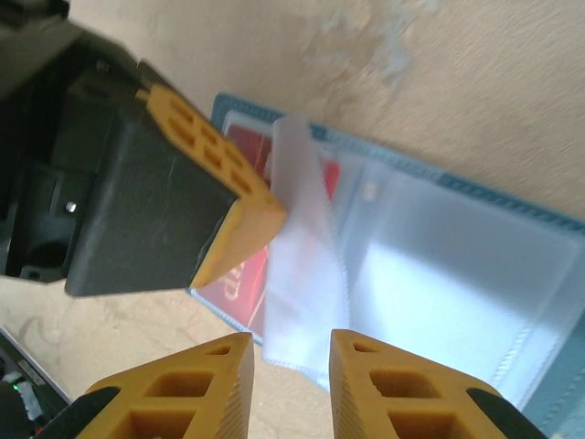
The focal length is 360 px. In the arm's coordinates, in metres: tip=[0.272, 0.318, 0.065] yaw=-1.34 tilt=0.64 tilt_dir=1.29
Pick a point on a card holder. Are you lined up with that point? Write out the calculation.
Card holder: pixel (447, 274)
Where the gripper would land if lowered straight down: (364, 289)
Offset right in the image: about 0.028 m
Offset up in the image: about 0.011 m
Image right, in the arm's axes = (cos(yaw), sin(yaw)) = (cos(-1.34), sin(-1.34)) = (0.229, -0.973)
Image up, in the arm's axes = (-sin(yaw), cos(yaw)) = (0.973, 0.229)
Move = offset right * image right + offset up * image up = 0.028 * (0.229, -0.973) + 0.011 * (0.973, 0.229) = (0.017, -0.025) m
Target = tip + move = (0.272, 0.318) + (0.017, -0.025) = (0.289, 0.293) m
Length of the move = sqrt(0.017^2 + (-0.025)^2) = 0.030 m
Lined up (within 0.02 m)? 0.030 >= 0.02, so no
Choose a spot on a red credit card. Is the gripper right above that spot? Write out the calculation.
Red credit card: pixel (247, 137)
Where the gripper would land if lowered straight down: (364, 289)
Offset right in the image: about -0.053 m
Offset up in the image: about 0.057 m
Image right, in the arm's axes = (cos(yaw), sin(yaw)) = (cos(-1.34), sin(-1.34)) = (0.229, -0.973)
Image up, in the arm's axes = (-sin(yaw), cos(yaw)) = (0.973, 0.229)
Move = offset right * image right + offset up * image up = -0.053 * (0.229, -0.973) + 0.057 * (0.973, 0.229) = (0.043, 0.065) m
Target = tip + move = (0.272, 0.318) + (0.043, 0.065) = (0.315, 0.383) m
Length of the move = sqrt(0.043^2 + 0.065^2) = 0.078 m
Lined up (within 0.02 m)? 0.078 >= 0.02, so no
